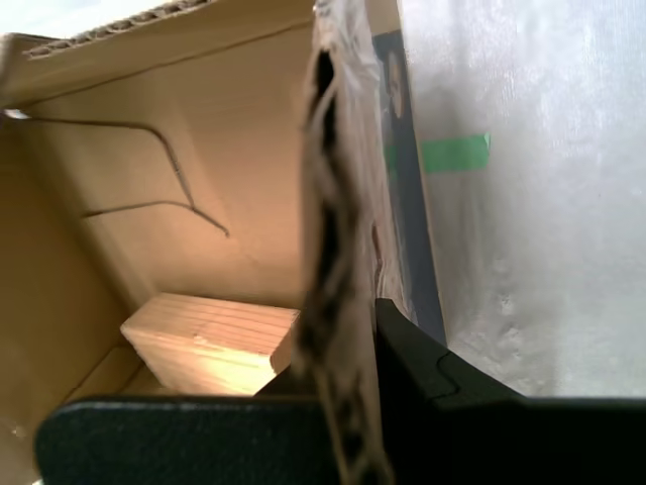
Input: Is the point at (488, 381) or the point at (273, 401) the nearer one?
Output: point at (273, 401)
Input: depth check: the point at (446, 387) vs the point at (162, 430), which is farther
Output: point at (446, 387)
